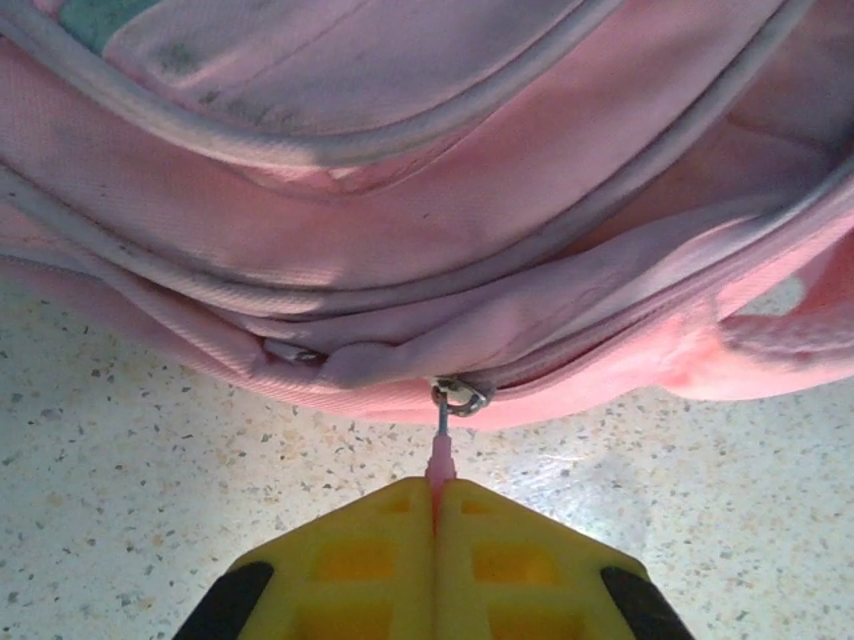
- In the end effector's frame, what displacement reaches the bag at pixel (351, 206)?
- left by 2.0 cm, up by 4.0 cm and forward by 5.6 cm
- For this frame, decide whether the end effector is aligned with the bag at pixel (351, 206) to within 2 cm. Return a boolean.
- false
